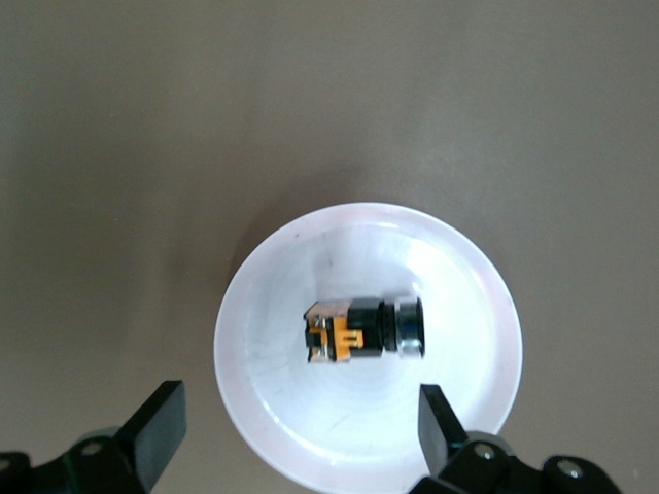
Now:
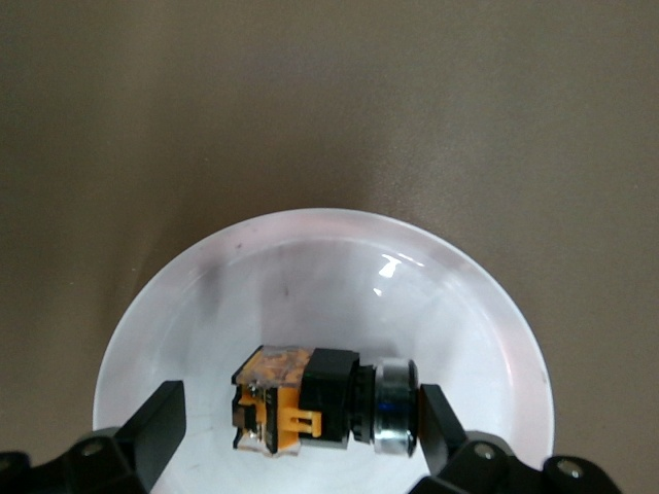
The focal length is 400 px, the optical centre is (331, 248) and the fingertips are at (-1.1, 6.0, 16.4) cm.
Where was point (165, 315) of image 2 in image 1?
[252, 287]
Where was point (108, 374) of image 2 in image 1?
[220, 329]
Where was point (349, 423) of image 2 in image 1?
[380, 338]
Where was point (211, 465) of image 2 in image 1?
[290, 389]
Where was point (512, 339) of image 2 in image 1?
[486, 278]
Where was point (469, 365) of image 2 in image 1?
[459, 297]
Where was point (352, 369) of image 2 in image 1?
[379, 306]
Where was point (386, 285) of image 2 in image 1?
[398, 250]
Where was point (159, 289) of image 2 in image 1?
[247, 269]
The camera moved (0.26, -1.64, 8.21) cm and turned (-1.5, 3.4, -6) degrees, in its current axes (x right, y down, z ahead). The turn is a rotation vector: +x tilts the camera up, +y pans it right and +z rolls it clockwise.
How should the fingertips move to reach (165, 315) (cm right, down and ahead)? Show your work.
In image 1: (252, 287)
Lens distortion: small
Corrected for the turn = (252, 287) rotated by (1.5, -3.4, 6) degrees = (224, 267)
Shift in x = 224 - 165 = 59 px
Pixels from centre = 224 - 331 = -107 px
Depth = (focal length · move right - pixels from centre · move ahead) / shift = (400 · 0.26 - (-107) · 8.21) / 59 = (104 - (-878.47)) / 59 = 982.47 / 59 = 16.7 cm
Right of the camera = (x - centre x) · depth / focal length = (165 - 331) · 16.7 / 400 = -6.9 cm
Down from the camera = (y - centre y) · depth / focal length = (315 - 248) · 16.7 / 400 = 2.8 cm
Offset = (right, down, depth) - fingertips = (-6.9, 2.8, 16.7) - (-1.1, 6.0, 16.4) = (-5.8, -3.2, 0.3) cm
Between the fingers? no
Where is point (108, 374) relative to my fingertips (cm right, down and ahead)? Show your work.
In image 1: (220, 329)
Lens distortion: small
Corrected for the turn = (220, 329) rotated by (1.5, -3.4, 6) degrees = (187, 306)
Shift in x = 187 - 108 = 79 px
Pixels from centre = 187 - 331 = -144 px
Depth = (focal length · move right - pixels from centre · move ahead) / shift = (400 · 0.26 - (-144) · 8.21) / 79 = (104 - (-1182.24)) / 79 = 1286.24 / 79 = 16.3 cm
Right of the camera ≈ -9.3 cm
Down from the camera ≈ 5.1 cm
Offset = (right, down, depth) - fingertips = (-9.3, 5.1, 16.3) - (-1.1, 6.0, 16.4) = (-8.2, -0.9, -0.1) cm
Between the fingers? no
